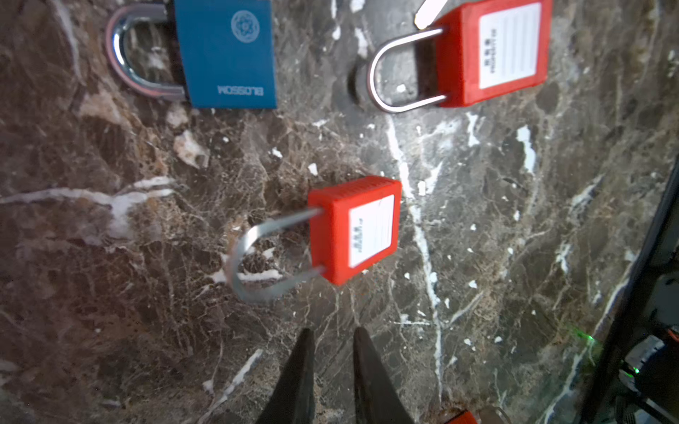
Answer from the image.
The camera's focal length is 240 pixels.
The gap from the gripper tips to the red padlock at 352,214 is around 5 cm.
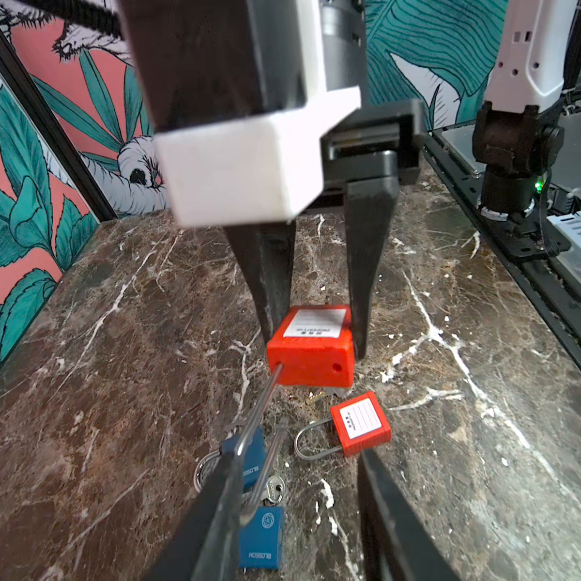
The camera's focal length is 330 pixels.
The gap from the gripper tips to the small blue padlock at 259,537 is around 21 cm.
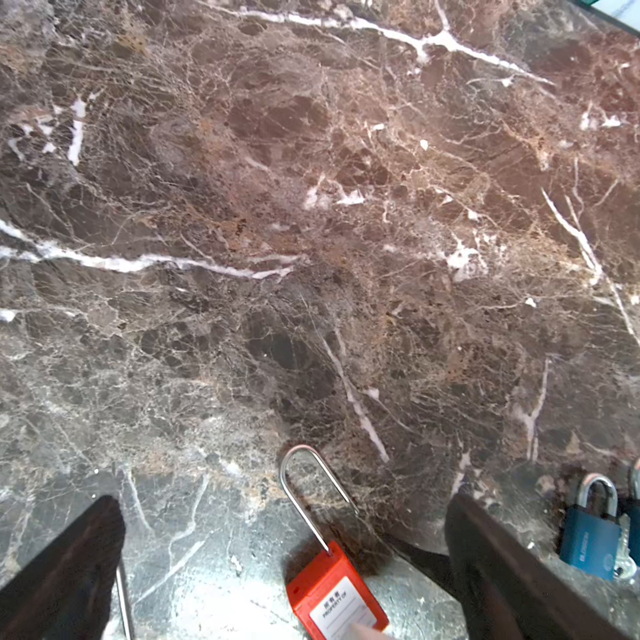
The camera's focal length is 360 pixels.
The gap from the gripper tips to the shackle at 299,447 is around 13 cm.
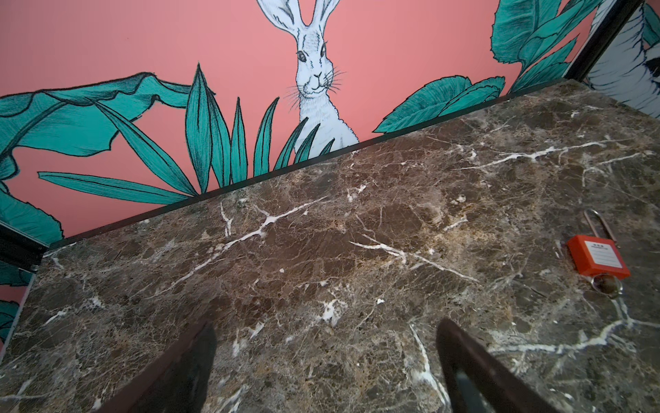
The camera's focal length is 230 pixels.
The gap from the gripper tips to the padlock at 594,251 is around 39 cm.
